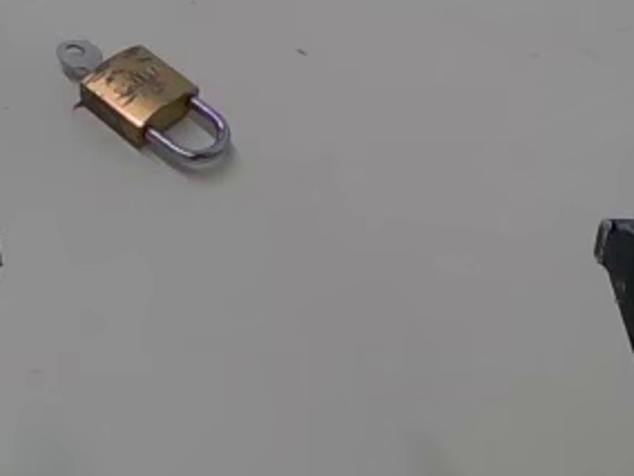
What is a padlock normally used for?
Locking things securely
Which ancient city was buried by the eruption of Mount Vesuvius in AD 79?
Pompeii
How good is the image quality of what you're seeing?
The image is somewhat soft and low in detail, with dull, even lighting.
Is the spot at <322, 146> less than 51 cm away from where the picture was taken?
yes
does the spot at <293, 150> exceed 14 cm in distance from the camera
yes
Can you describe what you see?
A brass-coloured padlock with a key in it lies on a plain grey surface, with part of a dark gripper finger showing at the right edge.
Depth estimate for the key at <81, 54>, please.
around 23.7 cm
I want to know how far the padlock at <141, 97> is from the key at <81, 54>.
around 2.7 cm
